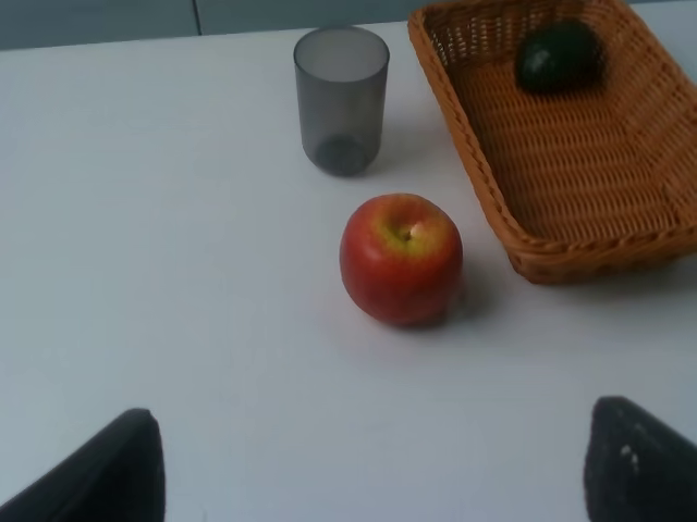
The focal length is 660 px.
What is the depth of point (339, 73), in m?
0.475
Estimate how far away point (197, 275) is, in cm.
45.2
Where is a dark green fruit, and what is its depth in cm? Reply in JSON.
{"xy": [559, 54], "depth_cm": 54.2}
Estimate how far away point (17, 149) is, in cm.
51.9
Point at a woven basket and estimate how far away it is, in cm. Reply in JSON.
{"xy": [567, 253], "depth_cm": 39.1}
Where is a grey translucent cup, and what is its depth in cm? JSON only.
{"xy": [341, 101], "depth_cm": 45.2}
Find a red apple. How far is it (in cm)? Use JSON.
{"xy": [401, 260], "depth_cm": 38.3}
